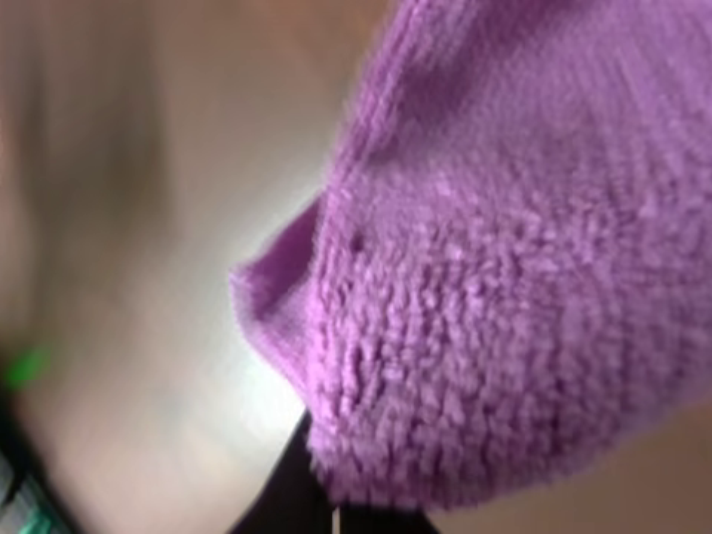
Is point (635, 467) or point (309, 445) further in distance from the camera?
point (635, 467)

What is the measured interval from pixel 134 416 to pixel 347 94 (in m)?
0.259

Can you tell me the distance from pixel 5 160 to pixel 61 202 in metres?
0.067

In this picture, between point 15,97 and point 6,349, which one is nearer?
point 15,97

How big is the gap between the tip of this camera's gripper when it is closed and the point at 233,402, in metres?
0.203

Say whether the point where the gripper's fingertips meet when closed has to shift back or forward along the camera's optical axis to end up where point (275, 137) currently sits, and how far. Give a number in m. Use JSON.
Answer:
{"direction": "forward", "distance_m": 0.140}

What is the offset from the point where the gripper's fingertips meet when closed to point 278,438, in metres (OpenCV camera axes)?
(-0.039, 0.063, 0.176)

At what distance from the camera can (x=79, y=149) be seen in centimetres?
29.7

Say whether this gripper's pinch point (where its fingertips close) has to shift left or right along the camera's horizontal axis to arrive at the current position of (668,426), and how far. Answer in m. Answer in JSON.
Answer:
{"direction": "right", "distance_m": 0.123}

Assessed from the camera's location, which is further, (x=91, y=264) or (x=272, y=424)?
(x=91, y=264)

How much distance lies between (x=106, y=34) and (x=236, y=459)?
263 mm

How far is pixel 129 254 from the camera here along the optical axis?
295 millimetres

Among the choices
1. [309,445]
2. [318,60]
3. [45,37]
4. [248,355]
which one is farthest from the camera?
[45,37]

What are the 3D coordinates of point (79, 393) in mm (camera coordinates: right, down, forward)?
(-207, 95, 348)

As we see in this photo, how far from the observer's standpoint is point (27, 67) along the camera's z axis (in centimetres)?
30.5

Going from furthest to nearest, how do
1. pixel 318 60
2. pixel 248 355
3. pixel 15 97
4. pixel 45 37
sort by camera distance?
pixel 15 97 > pixel 45 37 > pixel 248 355 > pixel 318 60

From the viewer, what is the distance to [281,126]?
0.233 meters

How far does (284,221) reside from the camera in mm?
242

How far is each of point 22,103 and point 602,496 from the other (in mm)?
404

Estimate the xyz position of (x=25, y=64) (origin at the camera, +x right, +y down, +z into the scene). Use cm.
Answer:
(-21.9, -13.4, 30.5)

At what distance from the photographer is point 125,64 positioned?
0.268 m

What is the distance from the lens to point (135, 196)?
0.284 meters

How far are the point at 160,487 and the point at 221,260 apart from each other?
0.180 m

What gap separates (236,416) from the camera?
0.282 meters

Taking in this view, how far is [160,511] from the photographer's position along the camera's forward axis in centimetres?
33.2

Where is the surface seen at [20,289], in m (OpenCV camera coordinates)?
(-0.260, 0.018, 0.356)

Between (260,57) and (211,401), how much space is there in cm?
19.7
